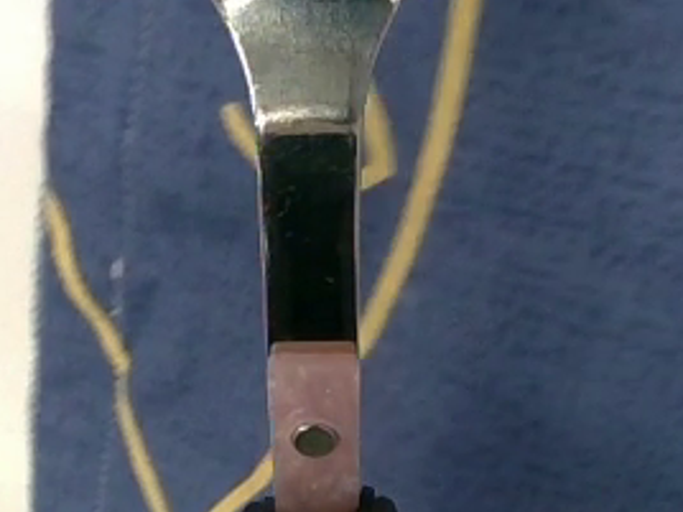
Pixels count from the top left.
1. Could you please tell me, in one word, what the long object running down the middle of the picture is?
Utensil
2. Which is the closer of the two, pixel (100, 31) or pixel (531, 357)?
pixel (531, 357)
3. Need to know the nearer one: pixel (294, 248) or pixel (449, 75).
pixel (294, 248)
4. In terms of depth, which comes first from the camera: pixel (121, 199) or pixel (510, 304)?
pixel (510, 304)
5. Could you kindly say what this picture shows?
It shows a close view of a utensil with a shiny metal top, a black section and a pinkish end with a hole, in front of a blue, fabric-like surface with yellow lines.
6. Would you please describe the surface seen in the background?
It is a blue, fabric-like surface with yellow lines on it, and a pale strip runs along its left side.
7. Report the point-to-point distance between pixel (294, 248) and the mat @ (663, 151).
65mm
